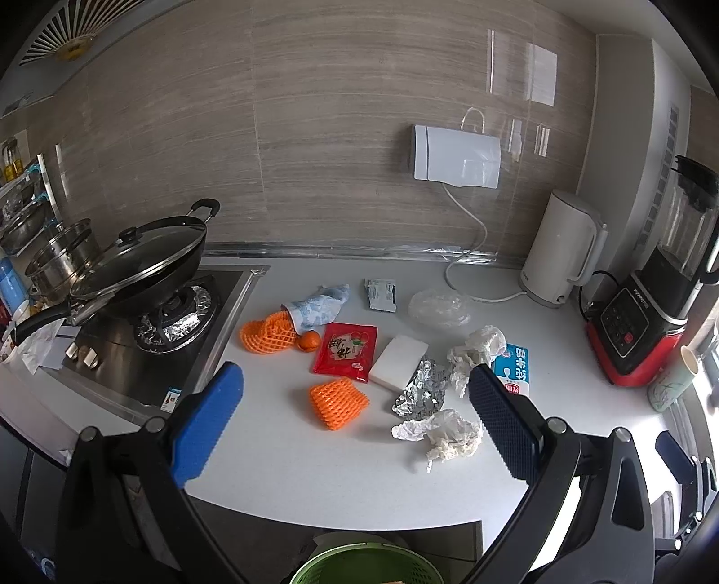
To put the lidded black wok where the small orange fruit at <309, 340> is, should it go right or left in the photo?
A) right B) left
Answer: A
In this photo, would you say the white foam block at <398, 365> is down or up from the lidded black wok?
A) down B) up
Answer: A
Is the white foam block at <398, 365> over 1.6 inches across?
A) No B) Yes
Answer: B
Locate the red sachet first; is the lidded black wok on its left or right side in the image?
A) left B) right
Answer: A
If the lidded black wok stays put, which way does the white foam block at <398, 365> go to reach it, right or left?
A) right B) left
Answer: B
